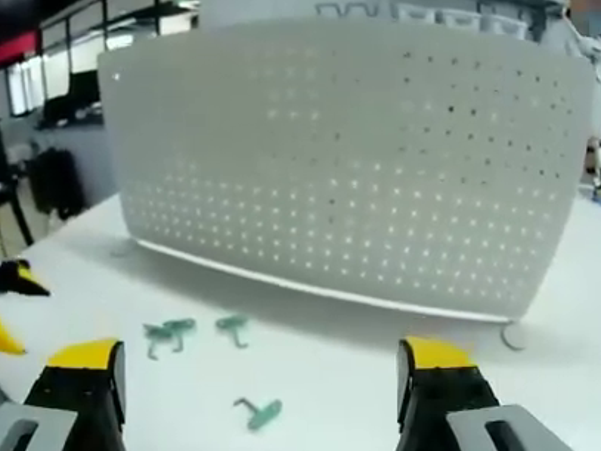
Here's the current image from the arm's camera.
### is the camera less than 10 in away from the point at [139, 297]
no

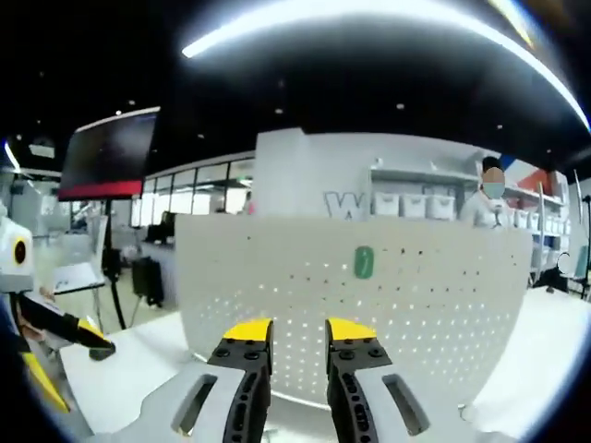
### is the camera less than 7 in away from the point at [233, 217]
no

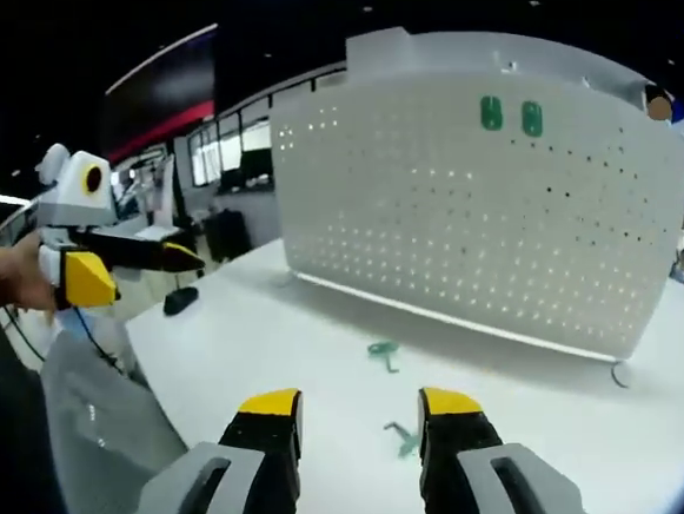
### is the camera less than 10 in away from the point at [430, 314]
no

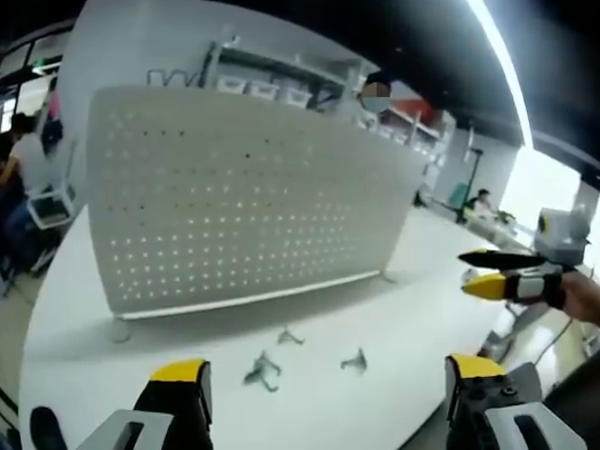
### is the camera less than 200 in away from the point at [456, 205]
yes

